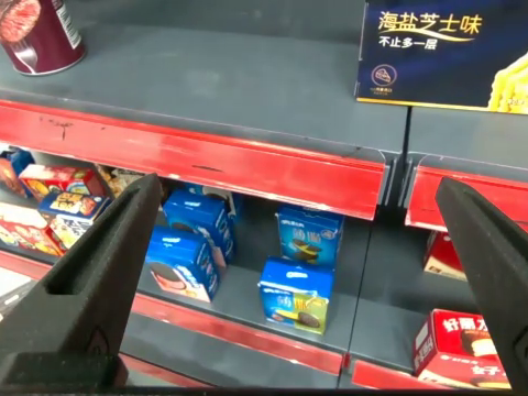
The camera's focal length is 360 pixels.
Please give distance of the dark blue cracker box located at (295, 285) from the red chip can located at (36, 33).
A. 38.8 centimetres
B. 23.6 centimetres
A.

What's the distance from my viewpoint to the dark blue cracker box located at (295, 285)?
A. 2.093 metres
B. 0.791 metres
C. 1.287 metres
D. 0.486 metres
D.

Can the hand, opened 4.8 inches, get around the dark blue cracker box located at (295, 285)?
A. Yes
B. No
A.

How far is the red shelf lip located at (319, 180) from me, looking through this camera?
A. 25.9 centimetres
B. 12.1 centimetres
A.

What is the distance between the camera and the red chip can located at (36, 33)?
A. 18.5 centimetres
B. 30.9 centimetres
B.

